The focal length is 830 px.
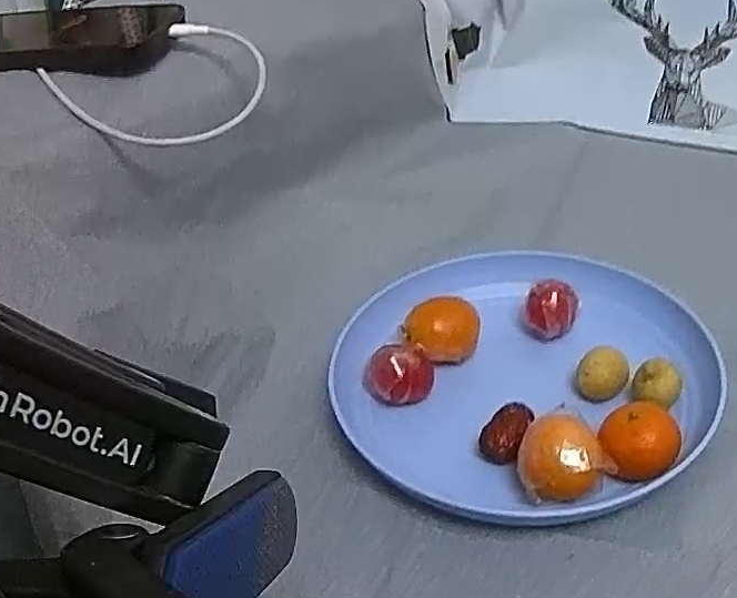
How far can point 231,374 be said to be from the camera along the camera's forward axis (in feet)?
1.437

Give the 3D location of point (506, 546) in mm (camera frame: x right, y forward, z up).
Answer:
(57, 349, -108)

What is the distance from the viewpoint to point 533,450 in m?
0.353

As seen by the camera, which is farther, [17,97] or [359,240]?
[359,240]

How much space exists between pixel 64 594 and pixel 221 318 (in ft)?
1.191

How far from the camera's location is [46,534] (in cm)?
33.2

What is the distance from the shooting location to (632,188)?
0.586 metres

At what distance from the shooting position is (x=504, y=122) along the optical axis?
0.685 m

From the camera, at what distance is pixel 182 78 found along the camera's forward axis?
451mm

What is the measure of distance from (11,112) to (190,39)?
0.117 meters

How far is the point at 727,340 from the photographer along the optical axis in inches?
17.39

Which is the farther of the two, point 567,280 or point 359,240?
point 359,240

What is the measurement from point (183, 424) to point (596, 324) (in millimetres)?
346

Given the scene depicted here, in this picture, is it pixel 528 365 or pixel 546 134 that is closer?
pixel 528 365

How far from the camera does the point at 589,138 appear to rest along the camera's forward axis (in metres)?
0.650

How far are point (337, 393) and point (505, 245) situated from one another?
18.5 cm

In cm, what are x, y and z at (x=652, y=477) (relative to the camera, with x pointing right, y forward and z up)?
(12.5, 35.2, -8.1)

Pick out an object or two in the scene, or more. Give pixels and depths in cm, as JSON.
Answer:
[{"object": "light blue plate", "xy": [375, 432], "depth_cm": 41.0}, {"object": "black phone", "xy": [70, 38], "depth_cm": 44.6}]
